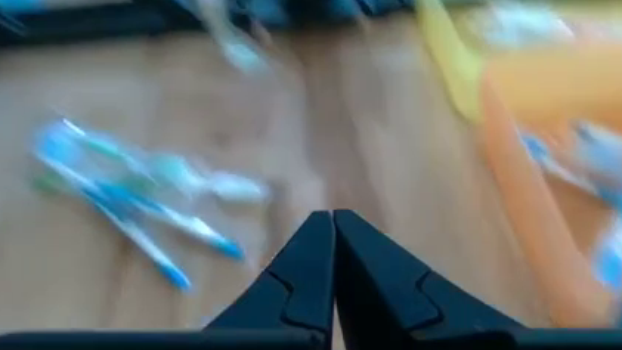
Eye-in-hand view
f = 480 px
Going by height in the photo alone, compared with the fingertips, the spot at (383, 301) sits lower.
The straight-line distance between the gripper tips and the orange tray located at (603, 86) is 330 mm.
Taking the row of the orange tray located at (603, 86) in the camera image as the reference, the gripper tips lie below it.
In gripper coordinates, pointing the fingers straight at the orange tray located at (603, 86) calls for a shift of 217 mm to the right and 27 mm down.
